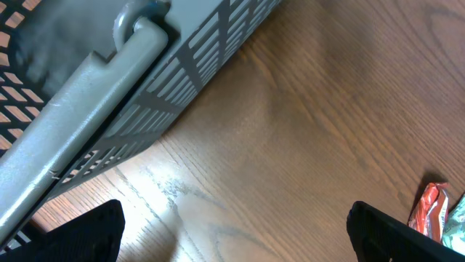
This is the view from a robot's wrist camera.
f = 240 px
Relative to my fingers, the gray basket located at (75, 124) is on my left.
Ignoring sideways offset, the gray basket is ahead of the fingertips along the tool axis by 2.1 cm.
In my own camera frame, to point at the gray basket I have to go up.
